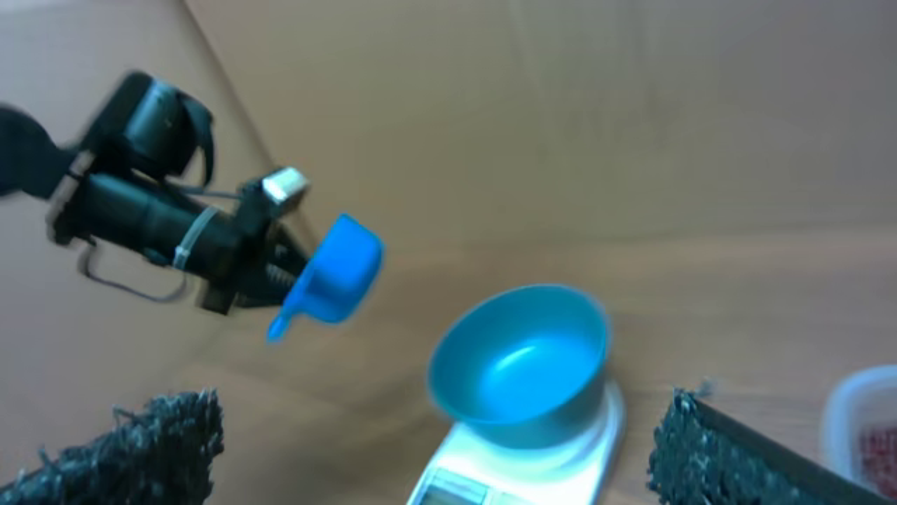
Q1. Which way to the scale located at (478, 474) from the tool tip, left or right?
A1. right

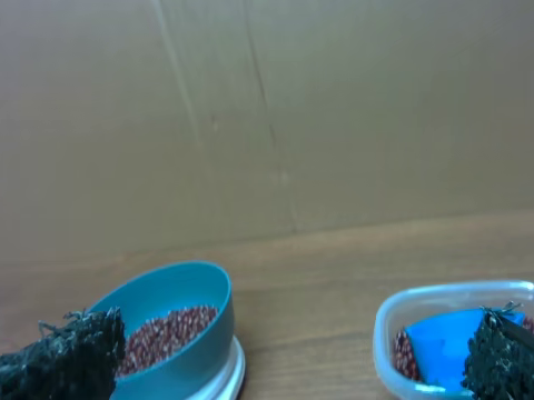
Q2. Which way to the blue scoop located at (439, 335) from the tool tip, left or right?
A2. right

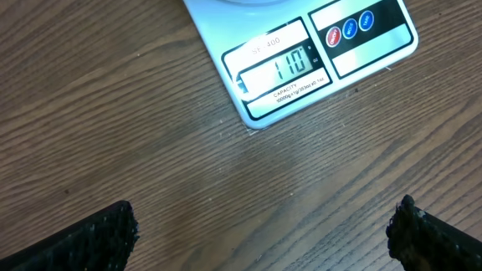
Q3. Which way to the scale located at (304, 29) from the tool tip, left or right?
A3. right

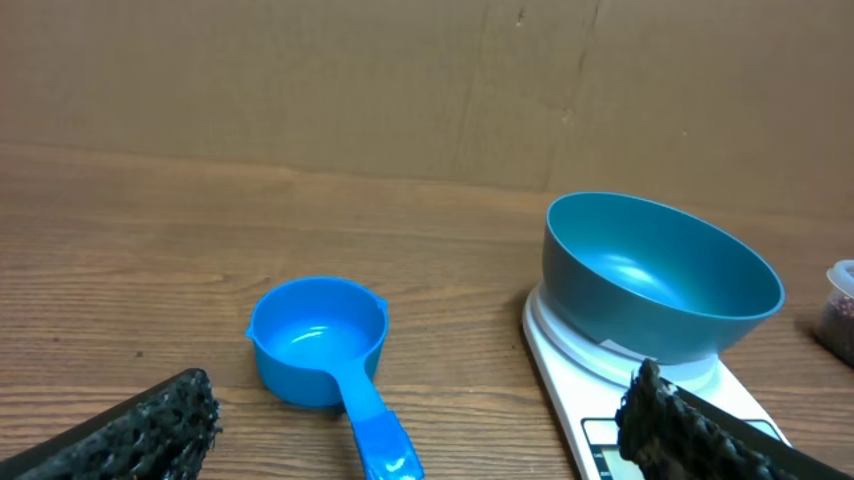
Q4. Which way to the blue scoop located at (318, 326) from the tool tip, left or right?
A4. left

